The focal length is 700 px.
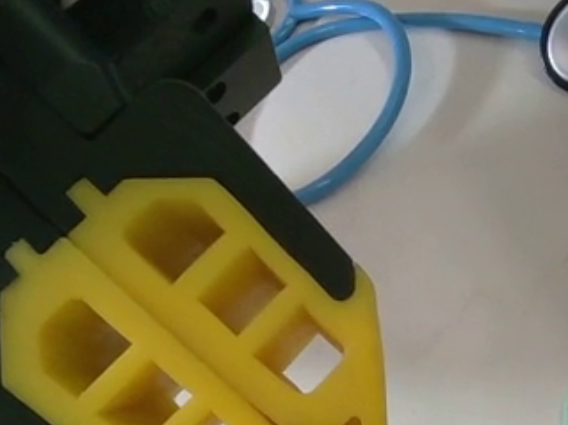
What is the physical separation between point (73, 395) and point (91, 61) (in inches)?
1.74

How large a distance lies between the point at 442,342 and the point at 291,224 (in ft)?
0.67

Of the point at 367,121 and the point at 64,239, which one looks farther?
the point at 367,121

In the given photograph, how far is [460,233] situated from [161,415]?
0.22 m

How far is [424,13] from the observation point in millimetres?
376

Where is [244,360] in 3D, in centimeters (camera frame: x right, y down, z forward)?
(-0.5, 2.1, 9.8)

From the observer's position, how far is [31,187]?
0.316ft

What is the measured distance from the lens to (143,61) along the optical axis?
0.12 meters

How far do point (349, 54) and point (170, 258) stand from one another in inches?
12.37

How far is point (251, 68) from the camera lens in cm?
14.8

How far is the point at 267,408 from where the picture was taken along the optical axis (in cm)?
9.8

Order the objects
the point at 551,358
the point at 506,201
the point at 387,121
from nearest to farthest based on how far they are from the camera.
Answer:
the point at 551,358
the point at 506,201
the point at 387,121

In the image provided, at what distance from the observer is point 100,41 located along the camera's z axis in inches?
4.78

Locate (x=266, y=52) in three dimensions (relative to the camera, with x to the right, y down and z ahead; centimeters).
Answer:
(-0.3, -3.2, 14.8)

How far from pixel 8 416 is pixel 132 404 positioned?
1.6 centimetres

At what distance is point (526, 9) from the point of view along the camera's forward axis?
35.0 cm

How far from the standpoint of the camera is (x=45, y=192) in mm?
96

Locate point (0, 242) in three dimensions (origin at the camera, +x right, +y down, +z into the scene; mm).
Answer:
(-37, 4, 97)

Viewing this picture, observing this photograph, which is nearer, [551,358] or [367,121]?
[551,358]

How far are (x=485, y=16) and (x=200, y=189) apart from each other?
290 millimetres

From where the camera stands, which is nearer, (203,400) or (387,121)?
(203,400)

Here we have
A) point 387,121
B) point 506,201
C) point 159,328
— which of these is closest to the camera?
point 159,328

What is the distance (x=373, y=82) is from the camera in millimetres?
378
